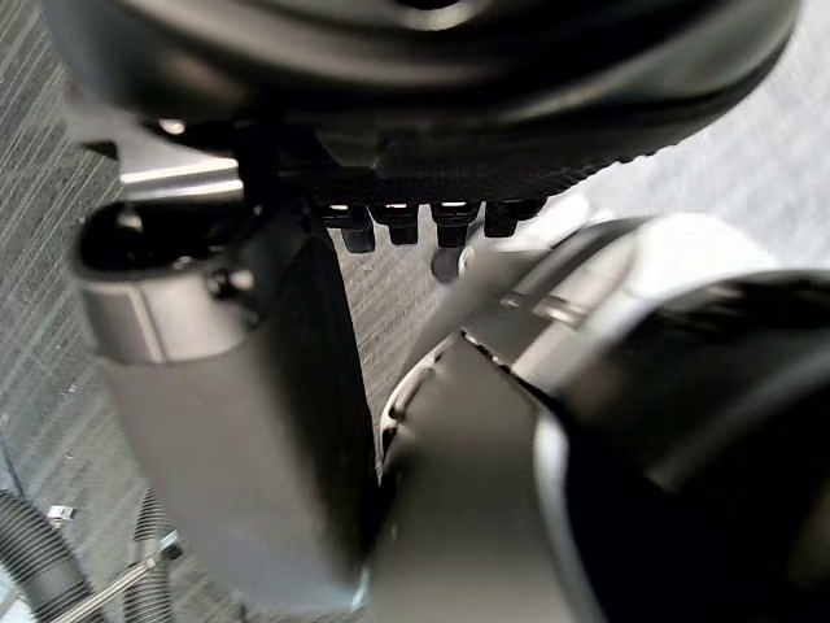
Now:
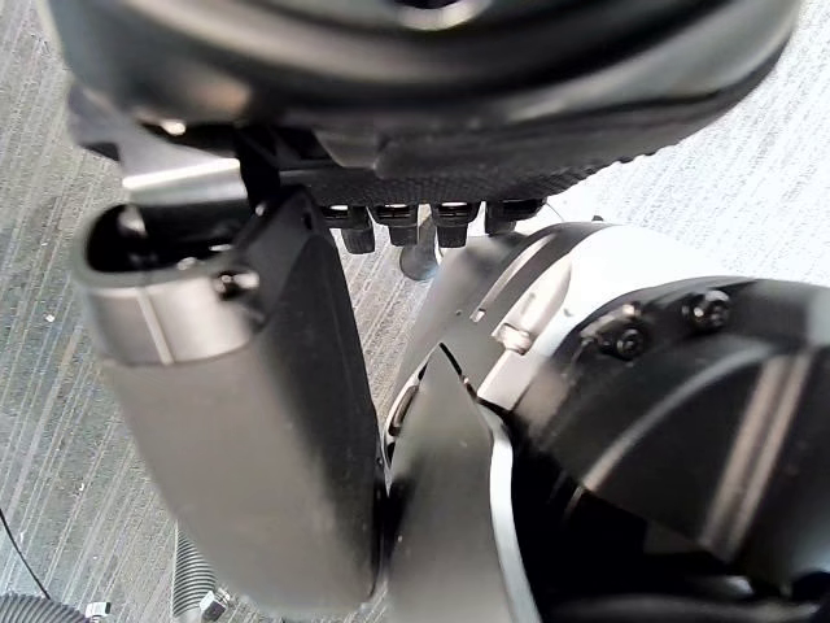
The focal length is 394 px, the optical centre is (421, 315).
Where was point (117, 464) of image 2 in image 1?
hidden
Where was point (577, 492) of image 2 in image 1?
moved
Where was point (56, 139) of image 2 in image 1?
hidden
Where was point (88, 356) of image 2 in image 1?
hidden
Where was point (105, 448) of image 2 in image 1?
hidden
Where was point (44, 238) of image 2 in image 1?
hidden
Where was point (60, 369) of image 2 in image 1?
hidden
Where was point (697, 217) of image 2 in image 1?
hidden
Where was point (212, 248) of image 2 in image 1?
on the gripper
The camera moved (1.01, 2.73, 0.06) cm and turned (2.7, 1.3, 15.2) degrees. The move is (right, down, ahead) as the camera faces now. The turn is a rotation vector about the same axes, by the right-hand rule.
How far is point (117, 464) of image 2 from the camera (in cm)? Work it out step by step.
In image 1: hidden, so can't triangulate
Depth by eye ≈ 68.0 cm
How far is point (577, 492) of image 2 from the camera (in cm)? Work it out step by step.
In image 1: it moved, so can't triangulate
Depth by eye ≈ 6.7 cm
